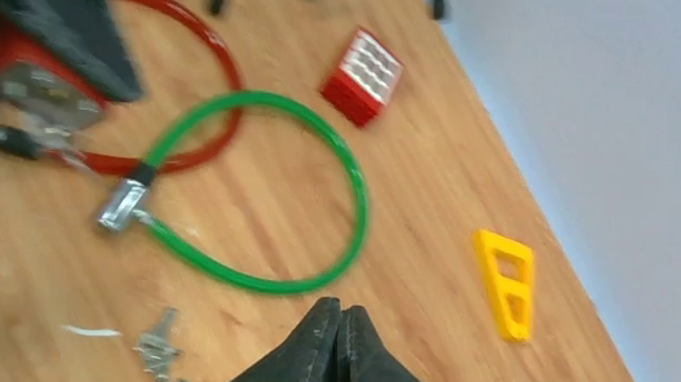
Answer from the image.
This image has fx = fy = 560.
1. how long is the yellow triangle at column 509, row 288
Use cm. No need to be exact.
12 cm
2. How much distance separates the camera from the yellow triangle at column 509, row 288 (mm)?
641 mm
